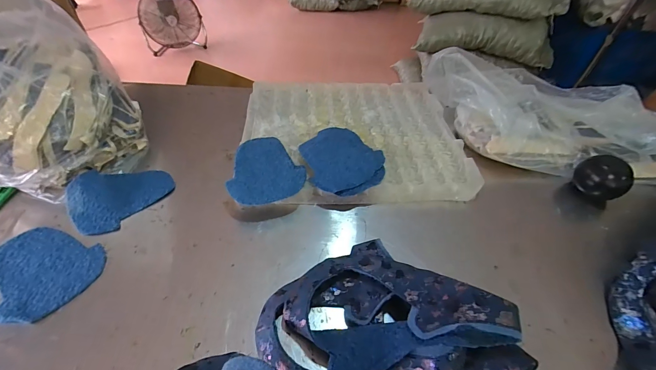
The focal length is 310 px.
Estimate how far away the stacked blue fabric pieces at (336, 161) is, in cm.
56.7
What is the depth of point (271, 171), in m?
0.530
